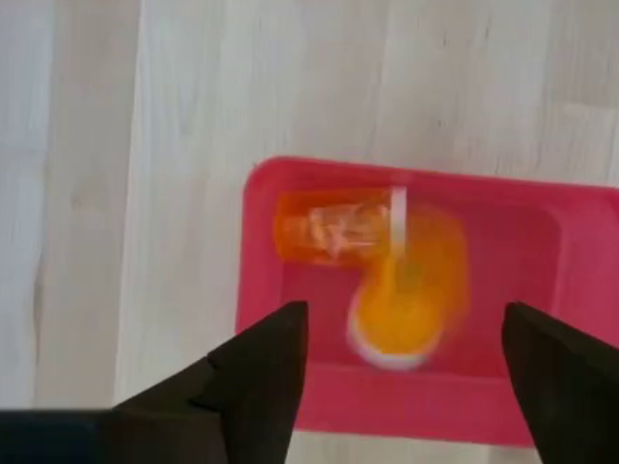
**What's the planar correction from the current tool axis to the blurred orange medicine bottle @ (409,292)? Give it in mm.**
17 mm right, 61 mm down

